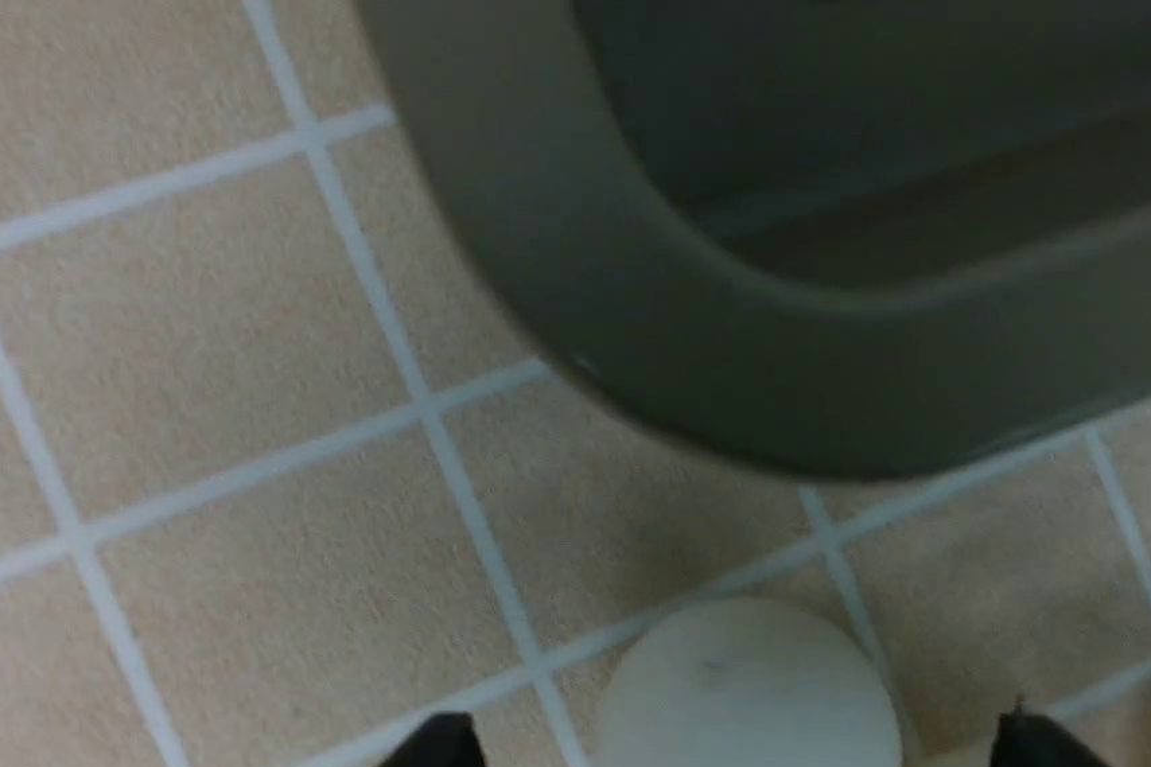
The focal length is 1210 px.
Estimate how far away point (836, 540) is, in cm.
18.5
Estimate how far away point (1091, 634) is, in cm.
19.4
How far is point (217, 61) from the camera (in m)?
0.167
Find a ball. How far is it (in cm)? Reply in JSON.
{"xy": [749, 742], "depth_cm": 14.1}
